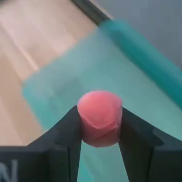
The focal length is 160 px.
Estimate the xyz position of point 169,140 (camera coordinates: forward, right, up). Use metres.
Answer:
(0.066, 0.031, -0.019)

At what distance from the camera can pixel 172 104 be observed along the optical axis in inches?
10.19

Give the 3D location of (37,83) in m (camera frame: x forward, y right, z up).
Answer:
(0.310, -0.102, 0.015)

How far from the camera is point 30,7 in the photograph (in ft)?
1.263

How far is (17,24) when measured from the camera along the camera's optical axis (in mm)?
373

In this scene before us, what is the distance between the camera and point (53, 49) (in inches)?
13.04

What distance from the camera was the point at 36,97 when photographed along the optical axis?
299mm

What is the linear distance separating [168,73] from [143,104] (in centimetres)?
6.2

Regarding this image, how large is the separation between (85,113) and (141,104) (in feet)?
0.643

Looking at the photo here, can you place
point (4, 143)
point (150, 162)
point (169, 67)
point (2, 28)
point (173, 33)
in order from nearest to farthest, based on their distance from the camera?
point (150, 162), point (169, 67), point (4, 143), point (173, 33), point (2, 28)

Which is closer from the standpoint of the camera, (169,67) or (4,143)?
(169,67)

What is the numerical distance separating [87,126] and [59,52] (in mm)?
264

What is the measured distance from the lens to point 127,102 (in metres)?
0.271

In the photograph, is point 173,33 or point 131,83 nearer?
point 131,83

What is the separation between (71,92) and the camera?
29.2 centimetres

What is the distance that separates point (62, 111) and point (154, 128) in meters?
0.222

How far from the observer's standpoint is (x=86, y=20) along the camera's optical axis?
0.343 meters

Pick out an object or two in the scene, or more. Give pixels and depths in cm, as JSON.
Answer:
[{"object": "tupperware", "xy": [149, 96], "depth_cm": 26.9}, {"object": "pink berry", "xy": [99, 117], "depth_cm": 8.8}]
